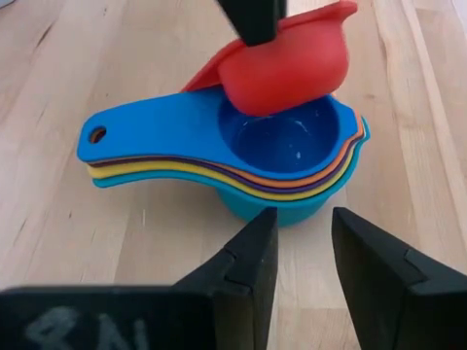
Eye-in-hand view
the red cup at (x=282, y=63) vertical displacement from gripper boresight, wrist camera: up 5.3 centimeters
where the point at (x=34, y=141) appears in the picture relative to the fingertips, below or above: above
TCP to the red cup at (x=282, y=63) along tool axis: 3.8 centimeters
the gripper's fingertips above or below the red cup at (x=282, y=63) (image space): below
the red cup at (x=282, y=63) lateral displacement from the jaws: left 0.8 centimeters
